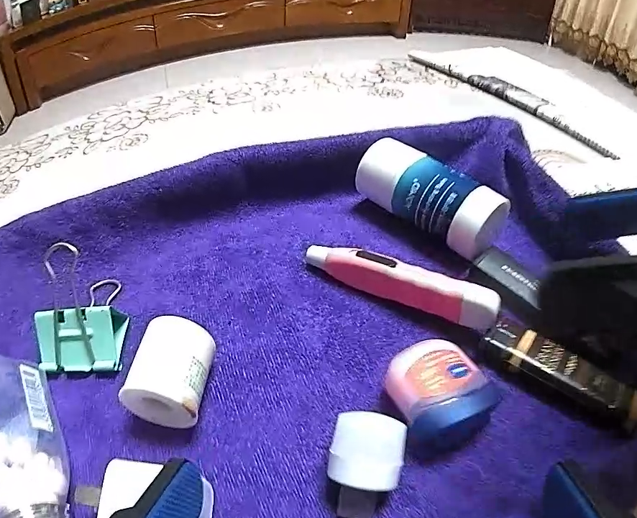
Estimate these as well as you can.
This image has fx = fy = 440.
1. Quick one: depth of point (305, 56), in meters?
Roughly 1.72 m from the viewpoint.
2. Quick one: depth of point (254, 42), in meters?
Roughly 1.81 m from the viewpoint.
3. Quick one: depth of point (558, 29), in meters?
Roughly 2.23 m from the viewpoint.
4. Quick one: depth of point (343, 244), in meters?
Roughly 0.22 m from the viewpoint.
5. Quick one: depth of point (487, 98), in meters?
Roughly 0.39 m from the viewpoint.
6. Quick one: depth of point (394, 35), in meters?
Roughly 2.00 m from the viewpoint.
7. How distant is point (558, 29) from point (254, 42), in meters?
~1.86 m
